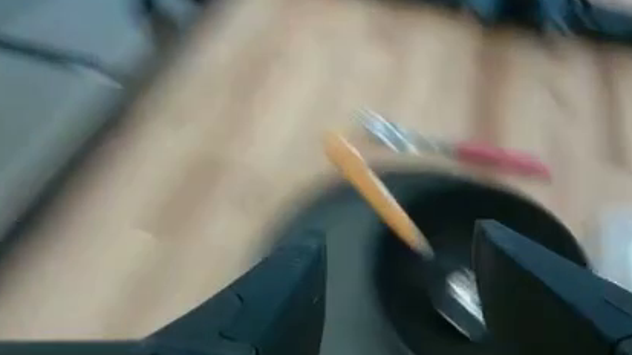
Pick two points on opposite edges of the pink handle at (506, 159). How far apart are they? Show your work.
Real size ≈ 9.6 cm
Opposite edges: (453, 148), (550, 169)
Apparent size = sqrt((550 - 453)^2 + (169 - 148)^2) = 99 px
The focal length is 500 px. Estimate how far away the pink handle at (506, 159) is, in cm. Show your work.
Depth = focal length * real size / apparent size = 500 * 9.6 / 99 = 48.5 cm
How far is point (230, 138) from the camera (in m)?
0.47
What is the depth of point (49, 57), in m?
1.83
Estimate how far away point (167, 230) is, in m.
0.40
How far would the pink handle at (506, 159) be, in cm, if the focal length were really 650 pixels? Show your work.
Depth = focal length * real size / apparent size = 650 * 9.6 / 99 = 63.0 cm
